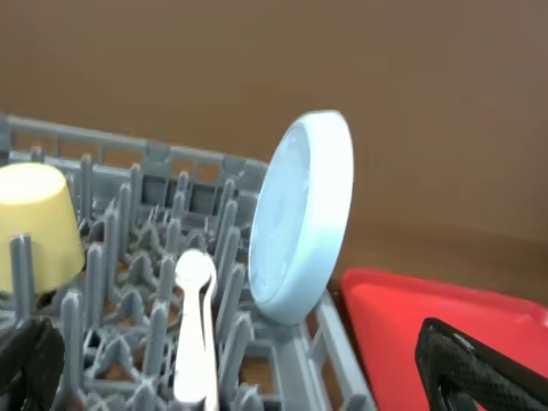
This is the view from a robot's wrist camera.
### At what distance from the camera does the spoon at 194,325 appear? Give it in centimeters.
Maybe 28.8 centimeters.

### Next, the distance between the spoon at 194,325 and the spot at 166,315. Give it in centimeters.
My estimate is 7.0 centimeters.

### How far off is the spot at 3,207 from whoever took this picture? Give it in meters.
Around 0.238 meters.

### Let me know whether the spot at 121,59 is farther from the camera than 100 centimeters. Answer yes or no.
no

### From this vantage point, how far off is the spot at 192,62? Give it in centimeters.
It's 54.0 centimeters away.

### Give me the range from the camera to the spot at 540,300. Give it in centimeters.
It's roughly 55.4 centimeters from the lens.

